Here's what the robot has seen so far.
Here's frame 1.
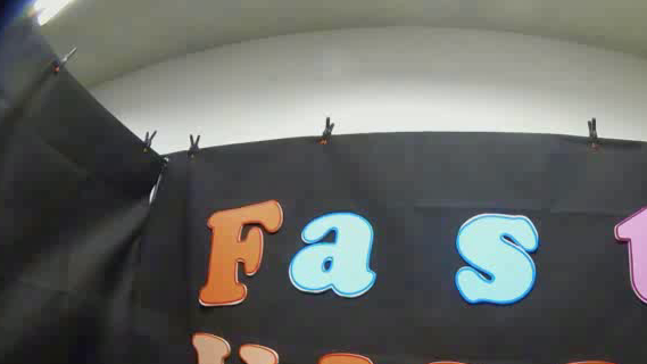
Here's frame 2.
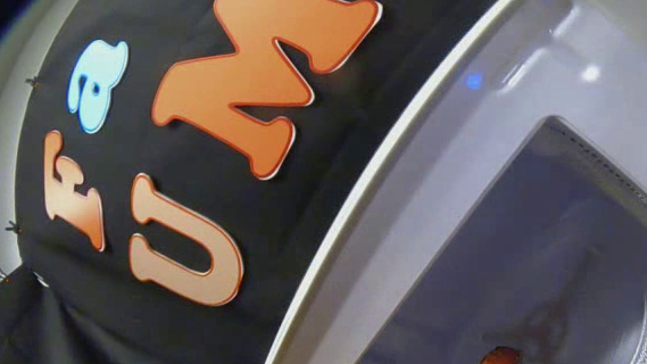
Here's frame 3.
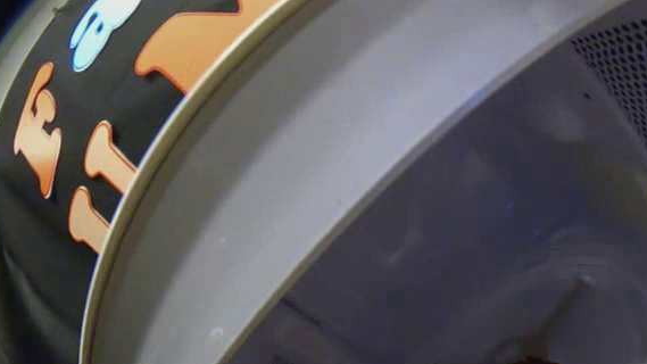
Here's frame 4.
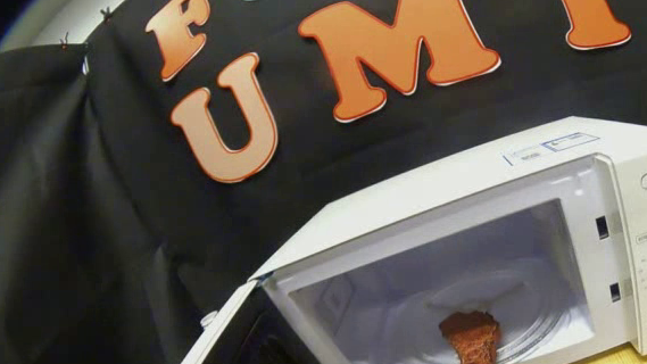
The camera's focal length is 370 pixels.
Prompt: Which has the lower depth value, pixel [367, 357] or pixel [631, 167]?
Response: Looks like pixel [631, 167].

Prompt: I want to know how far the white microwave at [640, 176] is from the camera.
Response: Close to 197 mm.

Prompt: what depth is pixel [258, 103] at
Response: It's about 828 mm away.

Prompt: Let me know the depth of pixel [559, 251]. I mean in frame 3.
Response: The depth is 229 mm.

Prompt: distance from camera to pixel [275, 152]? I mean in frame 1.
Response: Somewhere near 1183 mm.

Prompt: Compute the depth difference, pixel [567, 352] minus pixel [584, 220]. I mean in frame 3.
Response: -62 mm.

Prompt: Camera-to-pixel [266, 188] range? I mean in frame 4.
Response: The depth is 877 mm.

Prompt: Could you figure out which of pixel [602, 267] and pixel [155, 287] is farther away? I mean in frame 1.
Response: I'd go with pixel [155, 287].

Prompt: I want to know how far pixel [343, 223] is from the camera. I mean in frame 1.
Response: Depth: 906 mm.

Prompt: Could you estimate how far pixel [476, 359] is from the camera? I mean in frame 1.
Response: Approximately 587 mm.

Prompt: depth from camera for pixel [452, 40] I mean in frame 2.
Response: Its depth is about 483 mm.

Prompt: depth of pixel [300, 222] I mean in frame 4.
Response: Approximately 868 mm.

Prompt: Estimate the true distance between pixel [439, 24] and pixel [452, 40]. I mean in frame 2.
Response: I get 35 mm.

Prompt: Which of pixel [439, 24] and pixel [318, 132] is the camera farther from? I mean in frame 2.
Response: It would be pixel [318, 132].

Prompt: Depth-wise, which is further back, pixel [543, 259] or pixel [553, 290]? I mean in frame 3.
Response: Pixel [543, 259].

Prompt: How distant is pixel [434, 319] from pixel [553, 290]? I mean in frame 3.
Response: Looks like 111 mm.

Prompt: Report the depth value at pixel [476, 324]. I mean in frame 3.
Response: Maybe 246 mm.

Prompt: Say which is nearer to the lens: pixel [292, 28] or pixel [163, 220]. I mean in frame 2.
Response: Pixel [292, 28] is closer.

